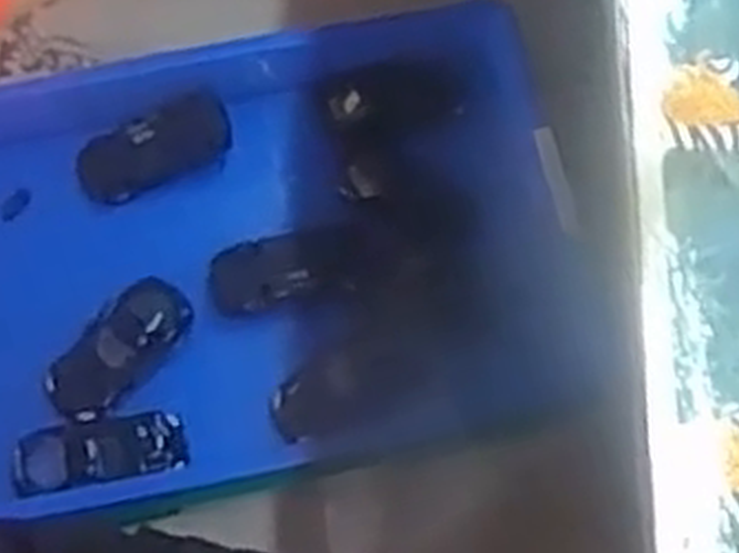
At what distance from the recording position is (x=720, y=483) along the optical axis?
18.76 inches

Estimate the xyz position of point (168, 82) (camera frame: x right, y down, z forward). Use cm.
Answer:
(-17.7, -17.1, 121.5)

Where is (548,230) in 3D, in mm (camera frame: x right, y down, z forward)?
(152, -40, 1167)

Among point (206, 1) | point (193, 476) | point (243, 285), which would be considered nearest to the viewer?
point (193, 476)

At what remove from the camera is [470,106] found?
1209 millimetres

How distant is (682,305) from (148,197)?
790 millimetres

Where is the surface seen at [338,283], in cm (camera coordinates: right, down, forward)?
(-2.6, 0.6, 118.2)

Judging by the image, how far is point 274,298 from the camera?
1182mm

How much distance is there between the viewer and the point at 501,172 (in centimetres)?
119.2

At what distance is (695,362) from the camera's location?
491 millimetres

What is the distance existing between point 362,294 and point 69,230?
266 mm

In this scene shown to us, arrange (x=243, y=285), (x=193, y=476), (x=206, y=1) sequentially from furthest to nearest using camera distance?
(x=206, y=1)
(x=243, y=285)
(x=193, y=476)

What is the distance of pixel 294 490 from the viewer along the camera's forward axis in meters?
1.13

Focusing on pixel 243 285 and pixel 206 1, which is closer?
pixel 243 285

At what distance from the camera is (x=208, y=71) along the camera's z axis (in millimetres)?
1215

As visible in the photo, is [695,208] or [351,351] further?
[351,351]

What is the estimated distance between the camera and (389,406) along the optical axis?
113.1cm

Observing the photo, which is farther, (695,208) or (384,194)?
(384,194)

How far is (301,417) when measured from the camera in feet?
3.75

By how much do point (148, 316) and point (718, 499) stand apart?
76.0cm

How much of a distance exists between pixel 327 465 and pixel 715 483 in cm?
66.7

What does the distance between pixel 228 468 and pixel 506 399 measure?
23.1cm

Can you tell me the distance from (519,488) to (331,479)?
15.6 centimetres
